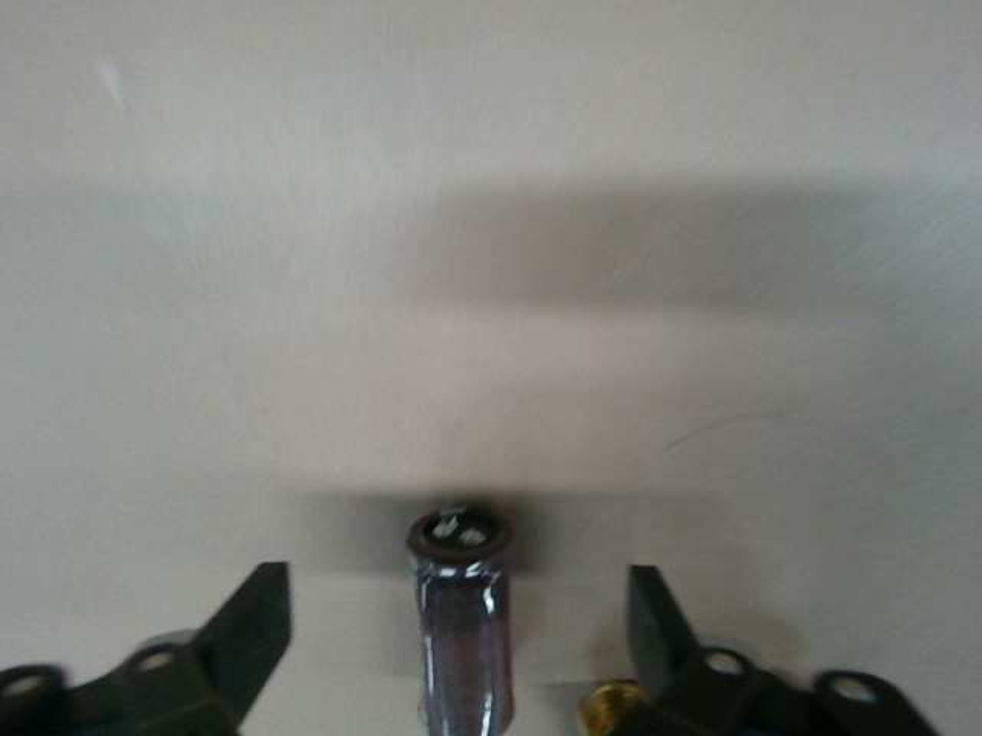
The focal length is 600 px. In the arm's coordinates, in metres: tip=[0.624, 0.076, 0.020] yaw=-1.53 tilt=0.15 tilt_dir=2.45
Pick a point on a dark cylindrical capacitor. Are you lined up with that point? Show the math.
Dark cylindrical capacitor: pixel (458, 623)
Going straight down, the gripper lands at: (458, 599)
Gap right in the picture ≈ 0.001 m
Gap up in the picture ≈ -0.004 m
Picture right, in the arm's axes = (cos(yaw), sin(yaw)) = (cos(-1.53), sin(-1.53)) = (0.041, -0.999)
Picture up, in the arm's axes = (-sin(yaw), cos(yaw)) = (0.999, 0.041)
Move = gap right × picture right + gap up × picture up = 0.001 × (0.041, -0.999) + (-0.004) × (0.999, 0.041) = (-0.004, -0.001) m
Goal = tip + move = (0.624, 0.076) + (-0.004, -0.001) = (0.620, 0.075) m
Distance to move = √((-0.004)² + (-0.001)²) = 0.004 m
Lined up (within 0.02 m)? 0.004 < 0.02, so yes
